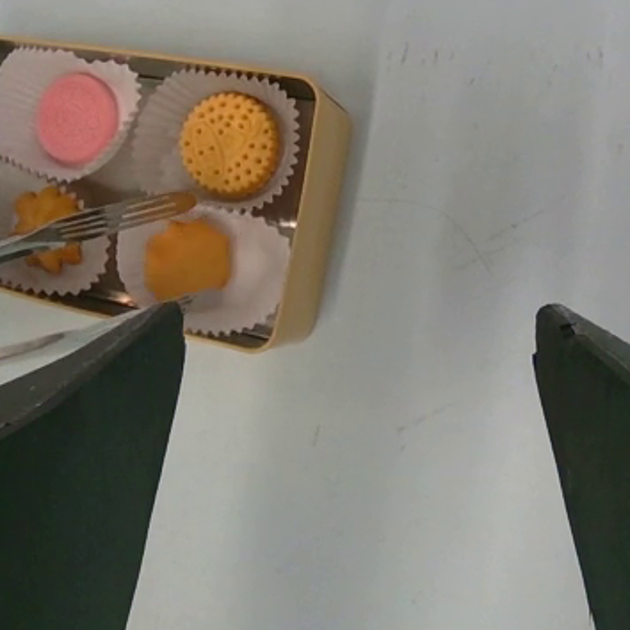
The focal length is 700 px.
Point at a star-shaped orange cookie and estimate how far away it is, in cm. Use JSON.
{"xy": [47, 210], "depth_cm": 34.3}
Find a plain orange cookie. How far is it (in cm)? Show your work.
Position in the image: (184, 257)
Edges: (145, 265), (231, 251)
Size in pixels = √((231 - 145)² + (265 - 251)²) = 87 px
Actual size ≈ 4.1 cm
Depth = focal length · actual size / size in pixels = 700 · 4.1 / 87 = 33.0 cm
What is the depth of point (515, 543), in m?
0.29
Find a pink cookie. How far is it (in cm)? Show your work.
Position in the image: (77, 118)
Edges: (44, 149), (107, 87)
Size in pixels = √((107 - 44)² + (149 - 87)²) = 88 px
Actual size ≈ 4.6 cm
Depth = focal length · actual size / size in pixels = 700 · 4.6 / 88 = 36.6 cm
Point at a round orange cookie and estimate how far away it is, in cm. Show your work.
Position in the image: (228, 145)
Edges: (229, 93), (229, 200)
Size in pixels = 200 - 93 = 107 px
Actual size ≈ 4.9 cm
Depth = focal length · actual size / size in pixels = 700 · 4.9 / 107 = 32.1 cm
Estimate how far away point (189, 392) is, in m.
0.33
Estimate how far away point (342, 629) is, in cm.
30.8
